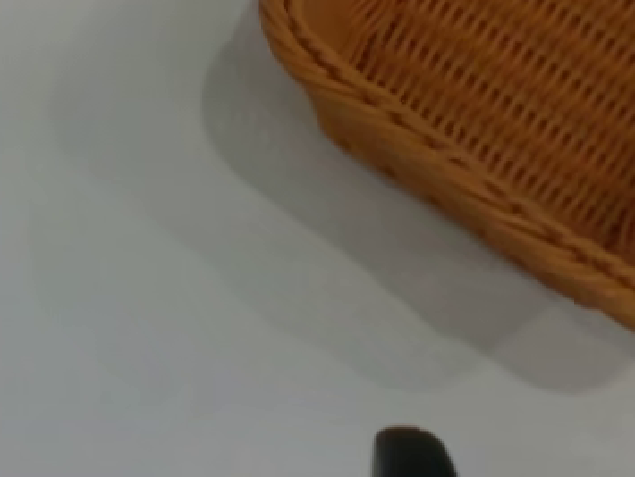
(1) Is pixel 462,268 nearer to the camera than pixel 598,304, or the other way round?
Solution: Pixel 598,304
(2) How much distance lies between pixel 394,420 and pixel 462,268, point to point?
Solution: 6.8 cm
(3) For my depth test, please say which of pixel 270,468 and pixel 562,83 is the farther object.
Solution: Pixel 562,83
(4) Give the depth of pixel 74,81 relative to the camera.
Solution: 43.2 cm
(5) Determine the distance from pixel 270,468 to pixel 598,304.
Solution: 13.3 cm
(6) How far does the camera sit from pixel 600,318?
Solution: 44.5 cm
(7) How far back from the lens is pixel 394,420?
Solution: 41.7 cm
